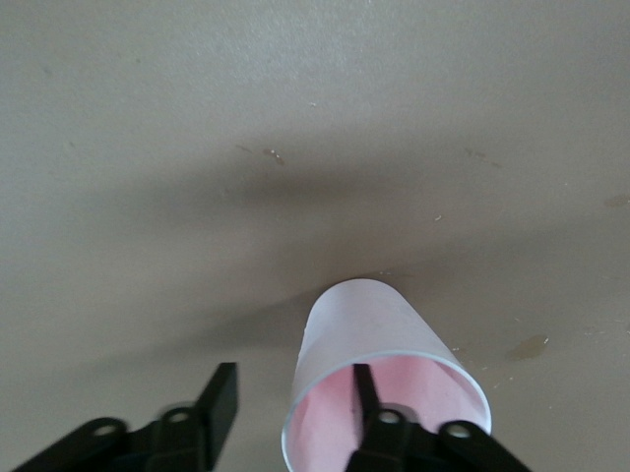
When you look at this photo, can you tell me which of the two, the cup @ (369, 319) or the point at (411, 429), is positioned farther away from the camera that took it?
the cup @ (369, 319)
